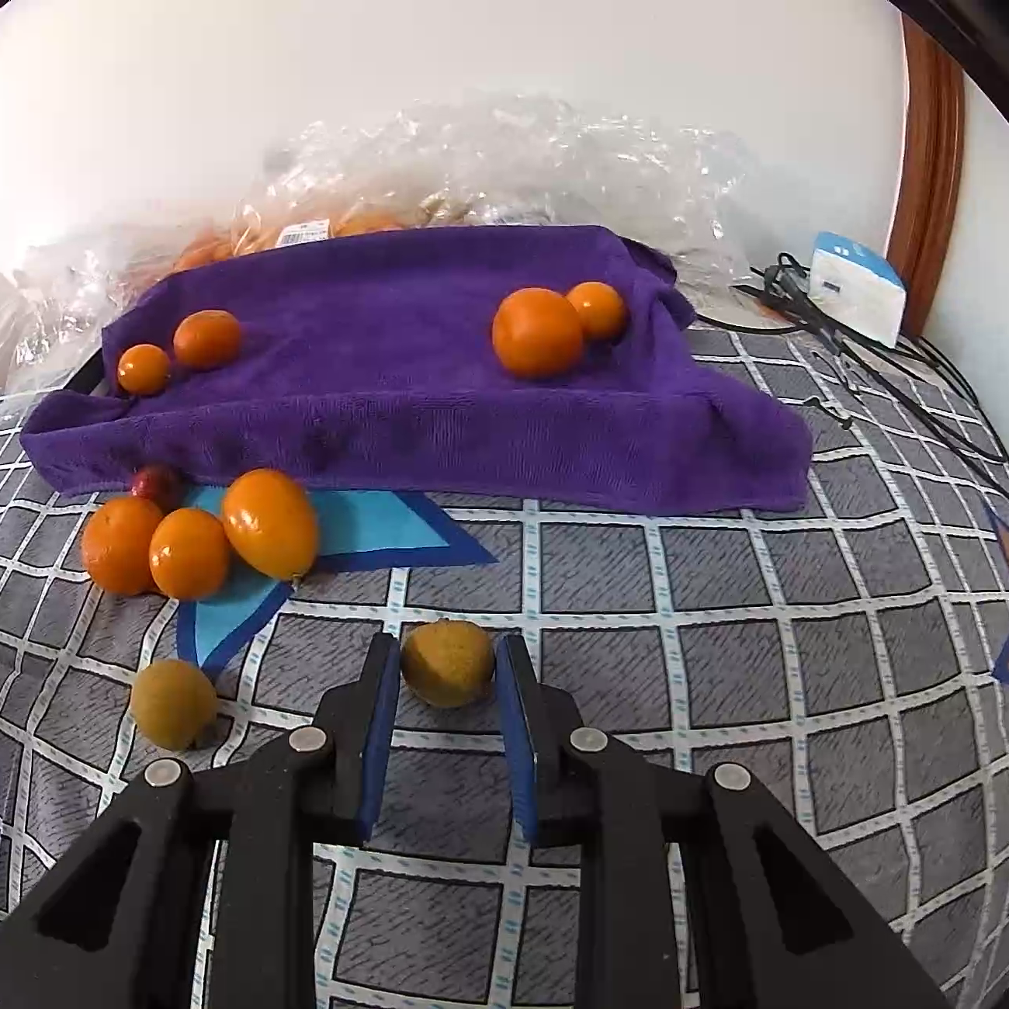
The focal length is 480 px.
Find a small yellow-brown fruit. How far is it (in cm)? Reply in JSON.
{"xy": [448, 668], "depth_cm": 10.7}
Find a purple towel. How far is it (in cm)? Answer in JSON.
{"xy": [376, 365], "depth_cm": 22.5}
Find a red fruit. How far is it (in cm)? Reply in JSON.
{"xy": [157, 483], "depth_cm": 17.3}
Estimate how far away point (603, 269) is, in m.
0.250
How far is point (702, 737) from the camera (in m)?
0.109
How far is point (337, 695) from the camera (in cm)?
9.2
